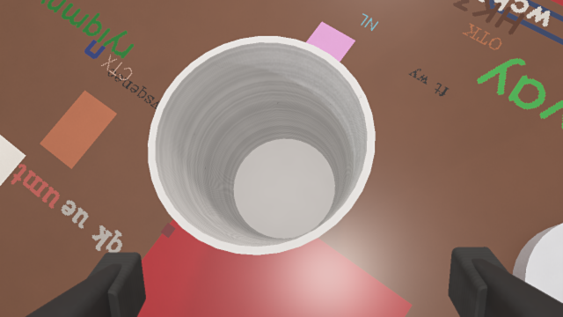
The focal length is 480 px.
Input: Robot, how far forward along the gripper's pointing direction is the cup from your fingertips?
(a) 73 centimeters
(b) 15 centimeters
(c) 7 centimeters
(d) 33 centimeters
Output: b
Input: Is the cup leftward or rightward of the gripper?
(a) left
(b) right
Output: a
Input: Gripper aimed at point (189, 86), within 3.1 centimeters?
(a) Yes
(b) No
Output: b
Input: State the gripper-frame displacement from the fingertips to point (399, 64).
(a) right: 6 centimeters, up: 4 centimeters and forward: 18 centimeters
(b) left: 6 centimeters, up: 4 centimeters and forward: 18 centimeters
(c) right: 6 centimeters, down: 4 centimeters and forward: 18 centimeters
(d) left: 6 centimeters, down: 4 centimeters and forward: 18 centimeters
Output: a
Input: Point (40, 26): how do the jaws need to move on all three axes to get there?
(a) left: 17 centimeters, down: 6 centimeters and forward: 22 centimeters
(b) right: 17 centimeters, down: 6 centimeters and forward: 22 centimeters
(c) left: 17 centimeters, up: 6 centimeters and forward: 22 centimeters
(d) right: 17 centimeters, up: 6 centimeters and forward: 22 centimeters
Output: c
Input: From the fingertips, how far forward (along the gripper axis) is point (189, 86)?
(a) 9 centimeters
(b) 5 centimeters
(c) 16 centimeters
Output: a
